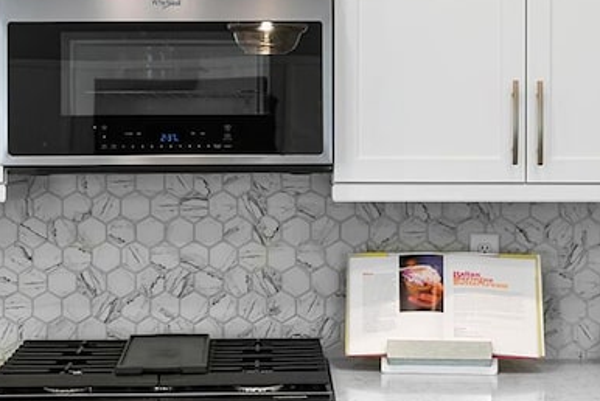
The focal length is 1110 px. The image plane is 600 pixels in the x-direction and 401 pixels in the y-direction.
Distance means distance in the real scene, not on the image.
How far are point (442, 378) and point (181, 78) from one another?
938 mm

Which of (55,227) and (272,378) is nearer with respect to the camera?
(272,378)

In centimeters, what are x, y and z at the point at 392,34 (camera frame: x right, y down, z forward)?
(22, -39, 260)

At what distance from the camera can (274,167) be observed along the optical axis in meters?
2.58

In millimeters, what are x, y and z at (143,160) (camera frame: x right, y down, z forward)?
(-362, -92, 2567)

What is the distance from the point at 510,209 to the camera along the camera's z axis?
116 inches

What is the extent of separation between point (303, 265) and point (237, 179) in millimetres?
288

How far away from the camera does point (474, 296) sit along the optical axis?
2.80 meters

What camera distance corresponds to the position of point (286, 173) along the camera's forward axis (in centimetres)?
271

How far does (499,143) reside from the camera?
261 centimetres

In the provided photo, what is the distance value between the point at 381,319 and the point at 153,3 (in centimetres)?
95

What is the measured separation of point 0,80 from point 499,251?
135 cm

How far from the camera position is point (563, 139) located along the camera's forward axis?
262 cm

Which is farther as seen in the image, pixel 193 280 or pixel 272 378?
pixel 193 280

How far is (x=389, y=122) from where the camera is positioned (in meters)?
2.61

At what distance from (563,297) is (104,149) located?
50.3 inches

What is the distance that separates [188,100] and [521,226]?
0.98m

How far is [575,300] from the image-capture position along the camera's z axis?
2.95 m

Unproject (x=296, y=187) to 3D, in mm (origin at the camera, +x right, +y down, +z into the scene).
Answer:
(-10, -35, 2940)

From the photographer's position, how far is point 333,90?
260 cm
